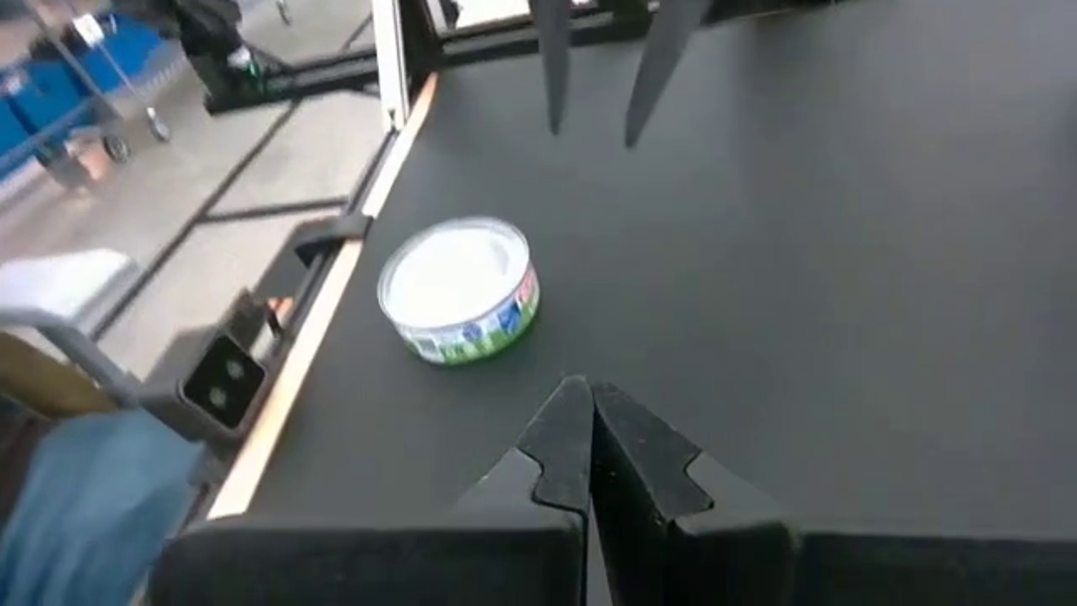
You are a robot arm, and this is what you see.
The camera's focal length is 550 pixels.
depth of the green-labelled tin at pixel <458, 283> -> ~28.8 cm
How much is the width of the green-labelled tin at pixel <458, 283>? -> ~8.1 cm
